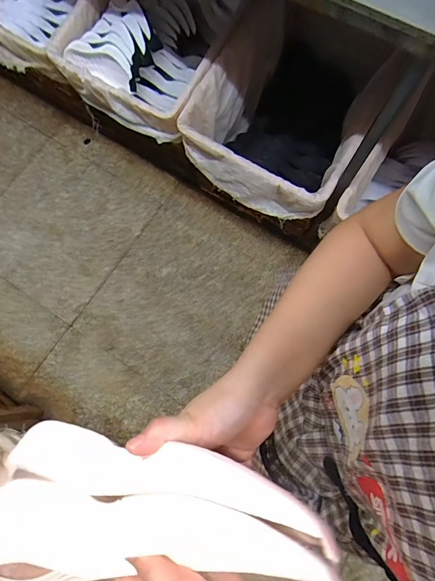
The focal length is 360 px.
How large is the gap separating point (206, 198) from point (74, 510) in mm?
1350

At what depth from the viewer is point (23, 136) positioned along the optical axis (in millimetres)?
1635

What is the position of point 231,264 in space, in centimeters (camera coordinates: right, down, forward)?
(5.7, -10.3, 144.3)

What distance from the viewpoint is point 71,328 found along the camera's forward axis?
4.421ft

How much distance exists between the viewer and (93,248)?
57.12 inches

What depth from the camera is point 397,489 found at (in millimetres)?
231

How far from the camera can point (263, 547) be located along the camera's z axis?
21.2cm

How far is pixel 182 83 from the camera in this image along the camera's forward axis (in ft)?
3.750

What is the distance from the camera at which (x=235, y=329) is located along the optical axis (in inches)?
53.23

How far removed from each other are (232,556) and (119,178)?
1.488 meters

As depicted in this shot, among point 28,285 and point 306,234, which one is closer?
point 306,234

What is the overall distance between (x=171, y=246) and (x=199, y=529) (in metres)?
1.284

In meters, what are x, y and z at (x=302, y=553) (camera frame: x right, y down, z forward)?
(0.049, 0.153, 0.211)

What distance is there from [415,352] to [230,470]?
0.137 m

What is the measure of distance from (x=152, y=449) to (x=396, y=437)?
0.165 m

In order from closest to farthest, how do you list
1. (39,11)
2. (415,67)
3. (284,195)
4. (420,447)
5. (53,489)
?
(420,447)
(53,489)
(415,67)
(284,195)
(39,11)

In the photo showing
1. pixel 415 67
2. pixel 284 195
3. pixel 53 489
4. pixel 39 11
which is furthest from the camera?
pixel 39 11

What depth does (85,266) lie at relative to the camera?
1427 millimetres

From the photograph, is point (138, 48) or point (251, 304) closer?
point (138, 48)

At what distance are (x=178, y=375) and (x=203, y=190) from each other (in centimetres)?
73.4

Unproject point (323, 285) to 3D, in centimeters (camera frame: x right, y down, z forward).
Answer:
(9.9, -0.5, 33.8)

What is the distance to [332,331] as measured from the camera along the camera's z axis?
335mm

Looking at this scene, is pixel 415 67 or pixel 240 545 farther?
pixel 415 67
